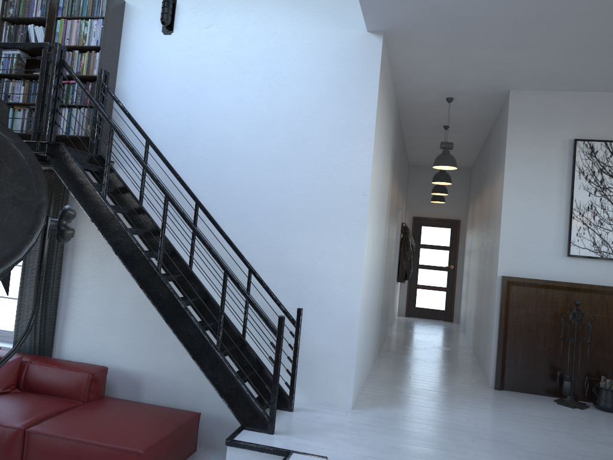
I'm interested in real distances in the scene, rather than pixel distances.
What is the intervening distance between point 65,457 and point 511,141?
205 inches

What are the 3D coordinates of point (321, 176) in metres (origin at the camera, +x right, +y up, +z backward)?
(0.14, 0.28, -4.73)

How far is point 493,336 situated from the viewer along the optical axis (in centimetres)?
581

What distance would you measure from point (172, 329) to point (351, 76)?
2632mm

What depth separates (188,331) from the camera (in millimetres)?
3987

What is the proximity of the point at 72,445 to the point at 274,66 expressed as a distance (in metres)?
3.51

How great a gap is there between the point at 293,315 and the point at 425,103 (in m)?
3.55

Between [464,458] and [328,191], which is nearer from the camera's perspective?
[464,458]

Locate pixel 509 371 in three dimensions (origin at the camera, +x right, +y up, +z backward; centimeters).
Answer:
(218, -175, -571)

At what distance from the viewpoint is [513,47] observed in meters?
4.80

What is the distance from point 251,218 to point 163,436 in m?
1.92

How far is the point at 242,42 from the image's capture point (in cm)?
502

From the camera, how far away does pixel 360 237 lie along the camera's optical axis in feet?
15.1

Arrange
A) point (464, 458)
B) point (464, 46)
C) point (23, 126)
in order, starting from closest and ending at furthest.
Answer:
point (464, 458)
point (464, 46)
point (23, 126)

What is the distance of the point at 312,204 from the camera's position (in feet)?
15.5

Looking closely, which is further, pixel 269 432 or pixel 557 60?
pixel 557 60

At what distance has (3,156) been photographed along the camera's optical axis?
0.87 metres

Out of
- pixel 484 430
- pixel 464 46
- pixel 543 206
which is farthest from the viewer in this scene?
pixel 543 206

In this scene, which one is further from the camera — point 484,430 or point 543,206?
point 543,206

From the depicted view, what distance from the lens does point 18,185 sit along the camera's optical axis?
870 mm

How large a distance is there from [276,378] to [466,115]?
4885mm

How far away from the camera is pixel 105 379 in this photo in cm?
487

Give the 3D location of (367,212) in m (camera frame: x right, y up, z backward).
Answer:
(0.53, -0.04, -4.62)
